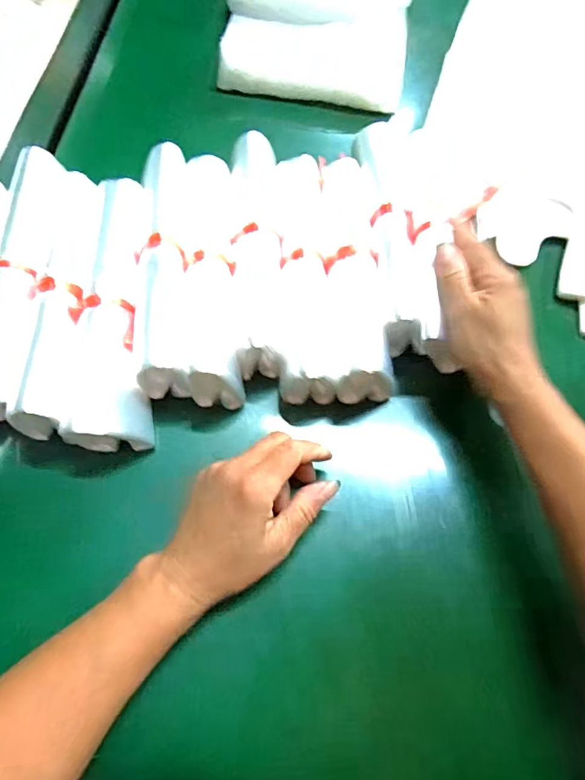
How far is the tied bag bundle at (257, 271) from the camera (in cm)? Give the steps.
Edge pixels: (249, 130), (262, 375)
True size ≈ 20.5 cm
Apparent size = √((262 − 249)² + (375 − 130)²) = 245 px
Focal length ≈ 470 px
Depth = focal length × true size / apparent size = 470 × 20.5 / 245 = 39.3 cm
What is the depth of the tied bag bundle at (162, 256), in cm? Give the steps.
Edge pixels: (157, 145), (162, 398)
True size ≈ 20.2 cm
Apparent size = √((162 − 157)² + (398 − 145)²) = 253 px
Depth = focal length × true size / apparent size = 470 × 20.2 / 253 = 37.5 cm
